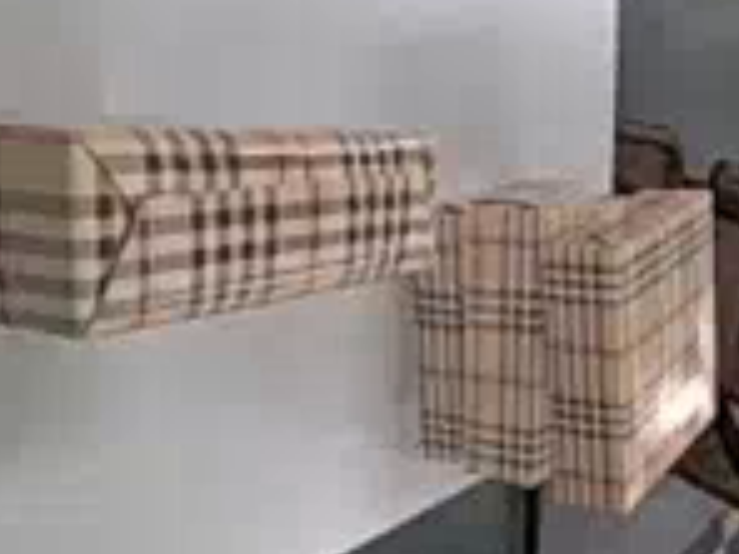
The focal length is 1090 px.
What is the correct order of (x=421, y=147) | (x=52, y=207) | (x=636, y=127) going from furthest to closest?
1. (x=636, y=127)
2. (x=421, y=147)
3. (x=52, y=207)

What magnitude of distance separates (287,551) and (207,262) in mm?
219

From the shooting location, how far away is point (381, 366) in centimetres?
41.9

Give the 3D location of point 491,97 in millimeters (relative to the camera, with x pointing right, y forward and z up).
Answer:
(54, 474, 78)

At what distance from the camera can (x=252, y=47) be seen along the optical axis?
34.9 centimetres

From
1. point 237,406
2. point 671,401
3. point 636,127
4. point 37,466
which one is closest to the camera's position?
point 37,466

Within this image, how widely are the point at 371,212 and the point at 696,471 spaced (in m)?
1.258

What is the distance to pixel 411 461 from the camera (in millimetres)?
439

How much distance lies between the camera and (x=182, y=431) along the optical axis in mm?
335

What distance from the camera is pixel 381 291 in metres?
0.414

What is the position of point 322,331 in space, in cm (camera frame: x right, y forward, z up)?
(-1.5, 38.7, -1.9)

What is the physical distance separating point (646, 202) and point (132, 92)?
0.700ft

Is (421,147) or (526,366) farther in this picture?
(526,366)

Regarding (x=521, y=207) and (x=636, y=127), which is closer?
(x=521, y=207)

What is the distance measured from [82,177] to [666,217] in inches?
11.29

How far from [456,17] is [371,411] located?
16.4cm

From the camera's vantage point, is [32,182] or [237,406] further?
[237,406]

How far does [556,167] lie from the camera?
0.531 m

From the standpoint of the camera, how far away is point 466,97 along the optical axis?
455mm

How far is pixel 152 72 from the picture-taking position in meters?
0.317

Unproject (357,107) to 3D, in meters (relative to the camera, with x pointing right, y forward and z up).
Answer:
(-0.003, 0.395, 0.060)

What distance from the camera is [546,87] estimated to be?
1.691 ft

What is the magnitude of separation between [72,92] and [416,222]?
10.8cm
